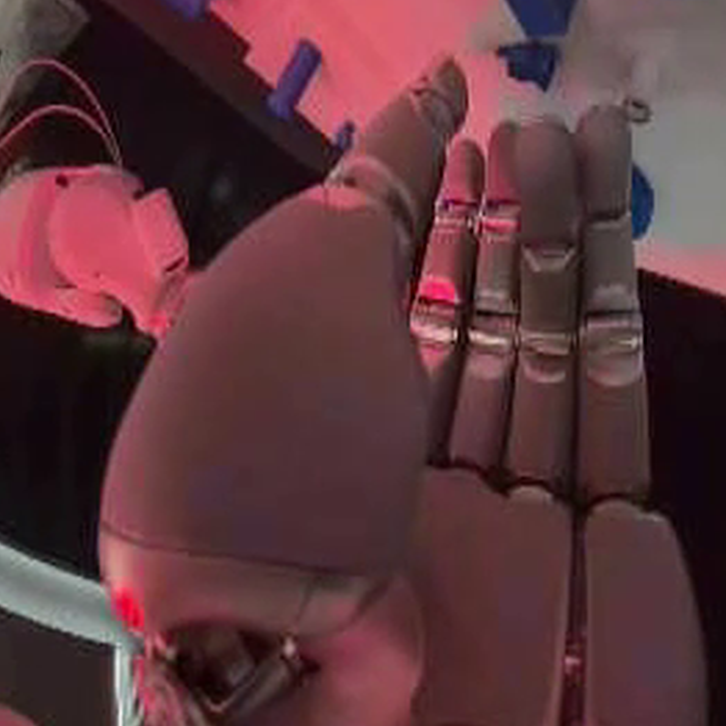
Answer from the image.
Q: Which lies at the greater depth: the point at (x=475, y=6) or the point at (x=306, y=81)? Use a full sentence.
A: Between the point at (x=475, y=6) and the point at (x=306, y=81), the more distant from the lens is the point at (x=306, y=81).
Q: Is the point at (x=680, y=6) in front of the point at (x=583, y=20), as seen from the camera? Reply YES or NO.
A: YES.
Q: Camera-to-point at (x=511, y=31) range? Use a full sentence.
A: Relative to the camera, the point at (x=511, y=31) sits at a depth of 3.6 inches.
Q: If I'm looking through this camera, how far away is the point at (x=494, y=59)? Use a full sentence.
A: The camera is separated from the point at (x=494, y=59) by 4.3 inches.
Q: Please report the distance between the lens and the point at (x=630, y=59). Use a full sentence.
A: The range from the camera to the point at (x=630, y=59) is 2.8 inches.
